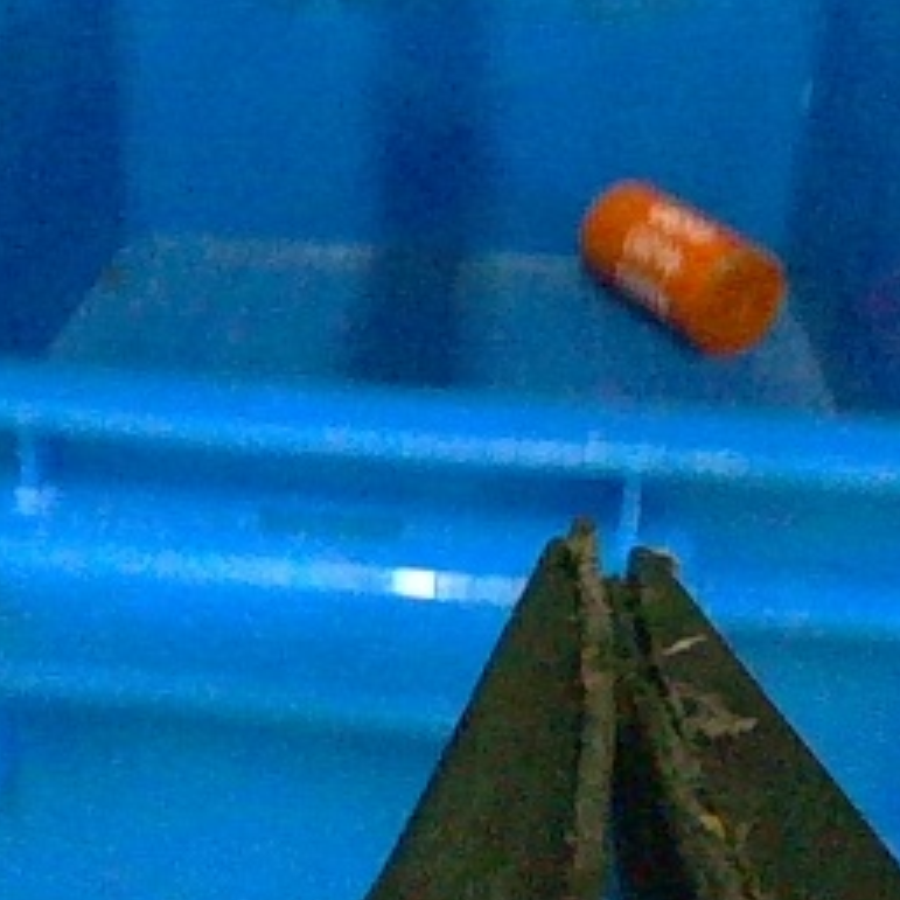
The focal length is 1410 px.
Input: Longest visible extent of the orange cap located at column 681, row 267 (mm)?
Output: about 87 mm
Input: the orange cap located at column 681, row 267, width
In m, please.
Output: about 0.046 m
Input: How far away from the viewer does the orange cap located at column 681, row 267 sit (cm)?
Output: about 54.5 cm
